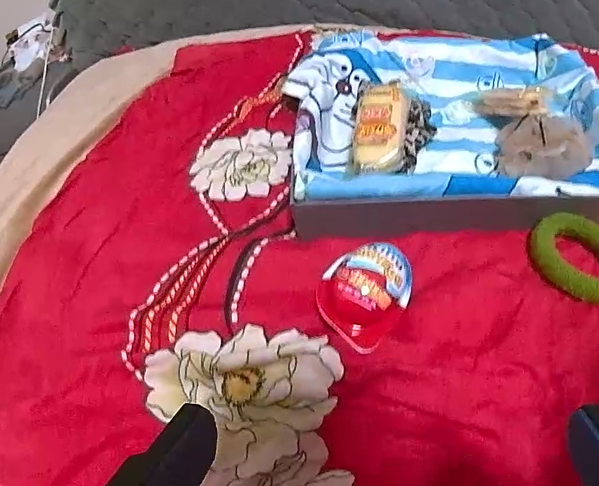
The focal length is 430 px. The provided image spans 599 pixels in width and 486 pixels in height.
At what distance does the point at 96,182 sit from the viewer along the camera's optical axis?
37.6 cm

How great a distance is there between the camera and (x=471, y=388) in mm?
219

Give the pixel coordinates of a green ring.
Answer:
(581, 258)

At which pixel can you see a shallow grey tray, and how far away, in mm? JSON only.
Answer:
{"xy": [472, 215], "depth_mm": 291}

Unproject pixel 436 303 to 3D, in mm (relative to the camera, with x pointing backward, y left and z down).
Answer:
(-266, -87, 38)

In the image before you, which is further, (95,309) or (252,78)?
(252,78)

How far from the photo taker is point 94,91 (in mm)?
555

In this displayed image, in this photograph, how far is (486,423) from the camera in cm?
20.4

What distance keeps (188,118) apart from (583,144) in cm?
37.8

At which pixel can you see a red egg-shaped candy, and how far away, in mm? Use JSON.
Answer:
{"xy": [366, 293], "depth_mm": 249}

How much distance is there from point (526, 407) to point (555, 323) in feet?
0.207

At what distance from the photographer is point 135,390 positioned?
0.248 m

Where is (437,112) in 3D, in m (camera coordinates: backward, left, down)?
(-0.399, -0.130, -0.131)

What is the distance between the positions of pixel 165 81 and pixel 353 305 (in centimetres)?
42.2

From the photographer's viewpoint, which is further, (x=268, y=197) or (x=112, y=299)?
(x=268, y=197)

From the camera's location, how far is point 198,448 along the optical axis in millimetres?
97

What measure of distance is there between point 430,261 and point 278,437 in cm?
15.6

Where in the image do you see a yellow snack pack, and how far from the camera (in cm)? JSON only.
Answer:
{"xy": [381, 127], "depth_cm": 33.0}

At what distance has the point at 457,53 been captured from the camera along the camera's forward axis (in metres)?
0.425

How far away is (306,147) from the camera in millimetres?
337

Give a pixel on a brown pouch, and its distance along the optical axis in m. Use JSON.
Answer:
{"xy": [543, 145], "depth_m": 0.314}

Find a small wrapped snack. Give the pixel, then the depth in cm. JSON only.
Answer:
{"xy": [507, 101], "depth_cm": 35.2}
